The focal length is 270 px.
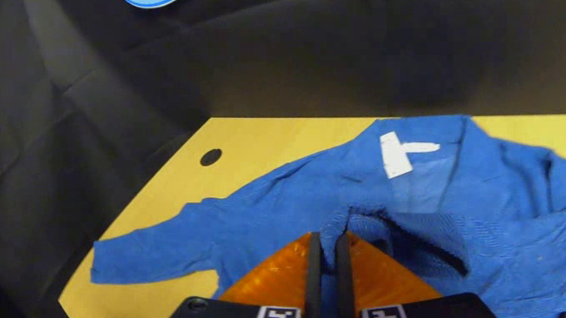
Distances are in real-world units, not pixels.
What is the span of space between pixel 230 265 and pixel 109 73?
2.114 ft

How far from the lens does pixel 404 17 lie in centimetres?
24.2

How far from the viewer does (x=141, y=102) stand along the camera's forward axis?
0.672m

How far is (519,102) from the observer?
0.865 feet

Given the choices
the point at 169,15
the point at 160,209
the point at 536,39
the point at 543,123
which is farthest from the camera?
the point at 160,209

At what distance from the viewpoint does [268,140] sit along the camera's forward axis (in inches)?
19.20

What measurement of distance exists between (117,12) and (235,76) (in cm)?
31.7

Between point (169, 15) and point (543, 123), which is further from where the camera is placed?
point (169, 15)

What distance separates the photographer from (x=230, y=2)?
30.9 centimetres

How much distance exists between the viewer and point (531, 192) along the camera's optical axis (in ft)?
0.684

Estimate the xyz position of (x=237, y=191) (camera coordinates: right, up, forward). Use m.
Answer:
(-0.070, -0.057, 0.402)

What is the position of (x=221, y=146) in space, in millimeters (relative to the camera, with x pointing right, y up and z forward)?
(-124, 25, 528)

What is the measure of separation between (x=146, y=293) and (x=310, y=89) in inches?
17.66

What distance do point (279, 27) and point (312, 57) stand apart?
69 millimetres

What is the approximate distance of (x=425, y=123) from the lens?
13.47 inches

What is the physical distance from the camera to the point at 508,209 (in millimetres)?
214

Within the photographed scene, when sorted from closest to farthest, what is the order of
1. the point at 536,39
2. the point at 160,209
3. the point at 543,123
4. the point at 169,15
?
the point at 536,39 < the point at 543,123 < the point at 169,15 < the point at 160,209

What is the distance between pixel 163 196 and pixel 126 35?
1.276ft

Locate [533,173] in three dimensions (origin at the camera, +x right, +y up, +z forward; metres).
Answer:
(0.298, -0.036, 0.216)

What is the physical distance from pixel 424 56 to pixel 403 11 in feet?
0.248

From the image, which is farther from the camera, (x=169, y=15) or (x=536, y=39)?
(x=169, y=15)

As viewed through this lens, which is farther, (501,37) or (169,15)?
(169,15)

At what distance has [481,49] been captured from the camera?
0.230 m
